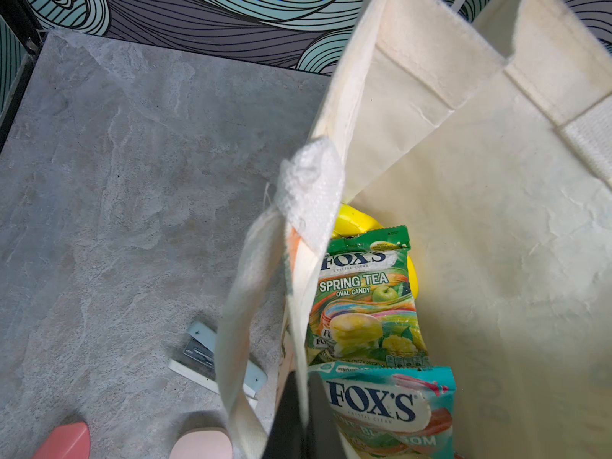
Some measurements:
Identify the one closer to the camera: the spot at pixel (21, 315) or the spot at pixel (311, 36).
spot at pixel (21, 315)
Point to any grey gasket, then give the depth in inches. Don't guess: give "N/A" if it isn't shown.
N/A
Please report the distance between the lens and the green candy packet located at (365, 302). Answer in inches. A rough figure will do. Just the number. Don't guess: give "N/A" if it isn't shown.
10
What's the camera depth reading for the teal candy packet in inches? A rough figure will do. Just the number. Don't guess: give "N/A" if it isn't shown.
8
